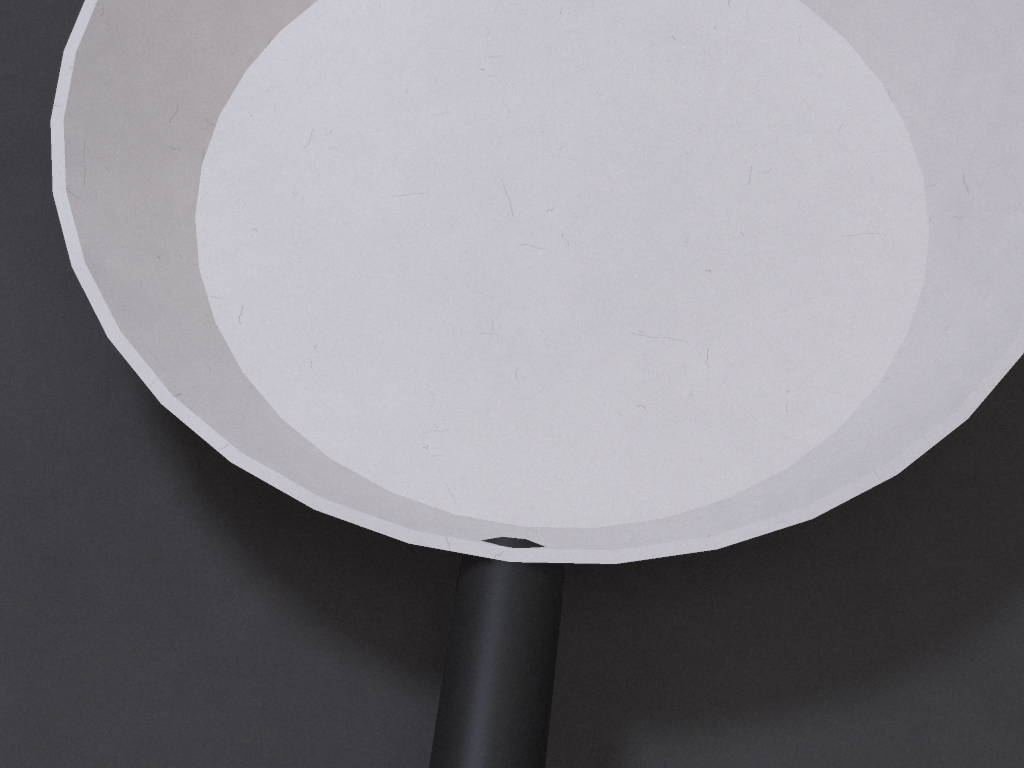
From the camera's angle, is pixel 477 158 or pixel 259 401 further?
pixel 477 158

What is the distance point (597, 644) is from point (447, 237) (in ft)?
0.369

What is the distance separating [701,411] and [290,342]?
10.0 centimetres

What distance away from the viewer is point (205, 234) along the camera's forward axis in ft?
1.442

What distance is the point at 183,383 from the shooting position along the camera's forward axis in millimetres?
381

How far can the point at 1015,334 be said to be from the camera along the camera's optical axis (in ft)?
1.239

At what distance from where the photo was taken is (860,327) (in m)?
0.426

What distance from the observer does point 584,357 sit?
0.422 meters

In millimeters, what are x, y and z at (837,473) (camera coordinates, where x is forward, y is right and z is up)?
(375, 70, -19)

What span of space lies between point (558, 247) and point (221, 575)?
4.60 inches

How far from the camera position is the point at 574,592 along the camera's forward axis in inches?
15.59

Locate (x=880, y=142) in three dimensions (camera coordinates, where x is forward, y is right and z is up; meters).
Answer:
(0.454, 0.096, 0.063)

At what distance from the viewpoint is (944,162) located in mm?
442

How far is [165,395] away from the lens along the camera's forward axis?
370mm

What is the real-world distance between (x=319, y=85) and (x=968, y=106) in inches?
6.59

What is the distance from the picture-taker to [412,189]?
44.6 centimetres

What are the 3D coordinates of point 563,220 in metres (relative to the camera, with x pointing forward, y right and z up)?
(0.442, 0.013, 0.041)

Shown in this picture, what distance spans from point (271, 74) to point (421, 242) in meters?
0.068

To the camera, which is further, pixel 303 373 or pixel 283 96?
pixel 283 96

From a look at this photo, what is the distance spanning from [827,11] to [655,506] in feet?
0.512
